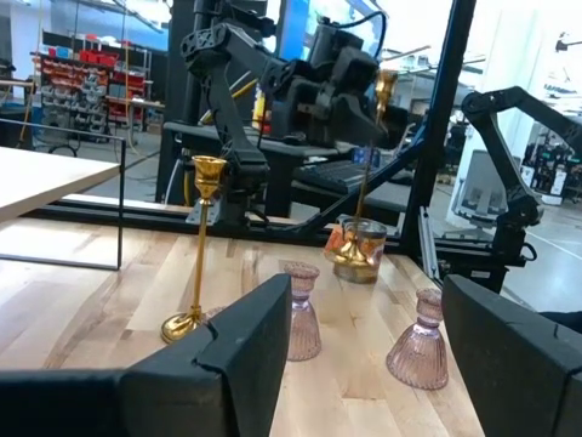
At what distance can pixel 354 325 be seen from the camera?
1.351ft

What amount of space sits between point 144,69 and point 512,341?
3.985 meters

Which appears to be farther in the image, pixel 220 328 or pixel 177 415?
pixel 220 328

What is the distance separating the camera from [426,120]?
2.272 feet

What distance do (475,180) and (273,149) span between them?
2815mm

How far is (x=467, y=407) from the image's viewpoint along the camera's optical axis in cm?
31.8

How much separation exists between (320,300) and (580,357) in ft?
1.381

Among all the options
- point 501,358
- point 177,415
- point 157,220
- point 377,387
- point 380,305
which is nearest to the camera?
point 177,415

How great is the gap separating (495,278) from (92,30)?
388.0 cm

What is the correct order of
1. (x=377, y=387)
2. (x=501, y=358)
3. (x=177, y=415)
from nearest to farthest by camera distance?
1. (x=177, y=415)
2. (x=501, y=358)
3. (x=377, y=387)

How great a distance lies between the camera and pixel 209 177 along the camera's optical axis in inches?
14.39

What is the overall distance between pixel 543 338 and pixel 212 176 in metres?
0.329

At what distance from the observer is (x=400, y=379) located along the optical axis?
34.4 centimetres

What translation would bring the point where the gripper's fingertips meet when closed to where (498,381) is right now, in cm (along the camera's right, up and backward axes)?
(1.9, -1.2, 3.4)

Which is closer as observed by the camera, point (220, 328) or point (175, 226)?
point (220, 328)

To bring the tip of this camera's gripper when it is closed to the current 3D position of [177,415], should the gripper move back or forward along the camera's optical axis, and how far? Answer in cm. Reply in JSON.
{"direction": "back", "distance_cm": 6.1}

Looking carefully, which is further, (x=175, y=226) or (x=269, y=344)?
(x=175, y=226)

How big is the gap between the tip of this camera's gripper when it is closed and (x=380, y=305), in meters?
0.386

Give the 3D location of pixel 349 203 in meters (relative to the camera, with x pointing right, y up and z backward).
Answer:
(0.106, 0.027, -0.697)

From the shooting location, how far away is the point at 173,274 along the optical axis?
459mm

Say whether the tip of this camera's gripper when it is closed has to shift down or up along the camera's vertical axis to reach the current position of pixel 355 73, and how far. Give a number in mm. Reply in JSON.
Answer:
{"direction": "up", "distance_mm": 190}

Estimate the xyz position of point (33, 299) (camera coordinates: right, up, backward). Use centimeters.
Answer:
(-23.7, -7.5, -38.8)

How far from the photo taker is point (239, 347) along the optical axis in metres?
0.067

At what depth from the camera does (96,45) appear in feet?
11.609

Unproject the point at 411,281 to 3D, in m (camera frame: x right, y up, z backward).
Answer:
(0.183, -0.095, -0.579)

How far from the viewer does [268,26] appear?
62.3 centimetres

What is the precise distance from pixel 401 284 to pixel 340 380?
254 mm
